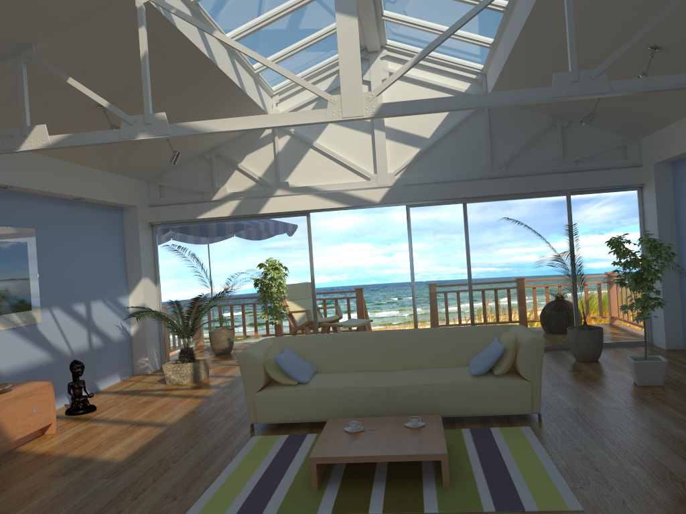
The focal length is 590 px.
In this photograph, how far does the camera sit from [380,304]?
14.4m

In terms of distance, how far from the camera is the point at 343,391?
466cm

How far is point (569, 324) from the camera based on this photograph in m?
7.49

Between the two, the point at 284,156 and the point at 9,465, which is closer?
the point at 9,465

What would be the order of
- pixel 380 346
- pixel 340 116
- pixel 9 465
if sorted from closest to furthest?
pixel 340 116, pixel 9 465, pixel 380 346

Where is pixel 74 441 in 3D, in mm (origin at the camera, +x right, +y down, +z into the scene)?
(-2206, 1514, 4873)

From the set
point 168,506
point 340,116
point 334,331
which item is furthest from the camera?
point 334,331

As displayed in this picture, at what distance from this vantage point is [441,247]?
7.67 m

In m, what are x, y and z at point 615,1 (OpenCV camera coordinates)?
(1.96, -1.84, 4.28)

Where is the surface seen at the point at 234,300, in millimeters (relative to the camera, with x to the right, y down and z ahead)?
(-1464, 594, 8041)

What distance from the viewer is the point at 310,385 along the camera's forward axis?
475 centimetres

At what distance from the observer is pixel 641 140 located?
731 centimetres

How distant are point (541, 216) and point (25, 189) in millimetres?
5826

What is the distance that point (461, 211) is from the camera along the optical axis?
7.63 m

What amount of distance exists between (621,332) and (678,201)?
5.73 feet

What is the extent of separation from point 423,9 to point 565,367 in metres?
4.10

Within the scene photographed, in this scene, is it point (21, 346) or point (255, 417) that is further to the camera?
point (21, 346)

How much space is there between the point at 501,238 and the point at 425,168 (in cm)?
132

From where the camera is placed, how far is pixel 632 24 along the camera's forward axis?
4536mm

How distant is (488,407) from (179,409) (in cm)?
294

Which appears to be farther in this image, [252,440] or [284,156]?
[284,156]

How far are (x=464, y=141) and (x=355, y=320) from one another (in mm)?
2965

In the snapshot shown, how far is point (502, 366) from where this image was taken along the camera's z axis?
15.0 ft
